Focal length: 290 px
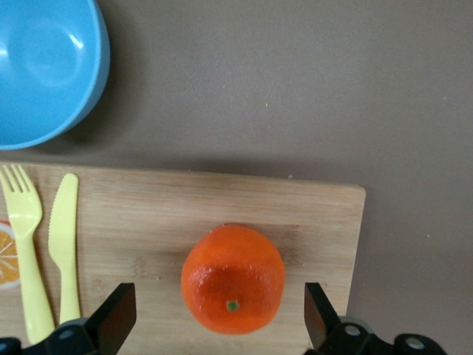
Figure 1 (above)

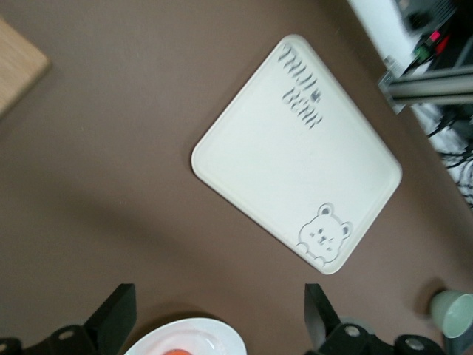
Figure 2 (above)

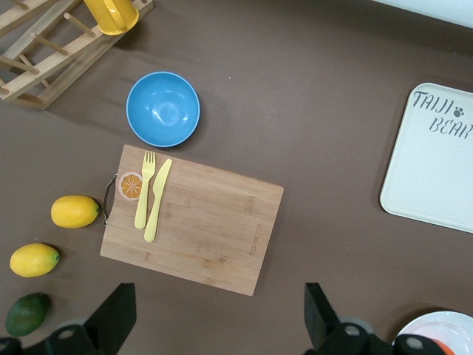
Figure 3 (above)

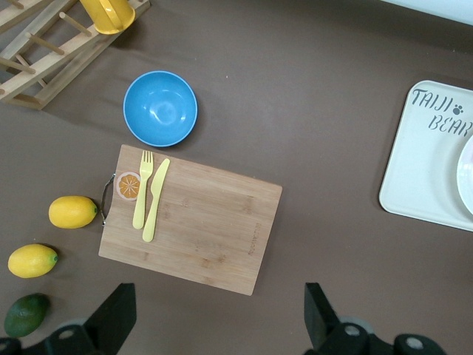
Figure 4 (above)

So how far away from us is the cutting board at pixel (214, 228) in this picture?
22.8 inches
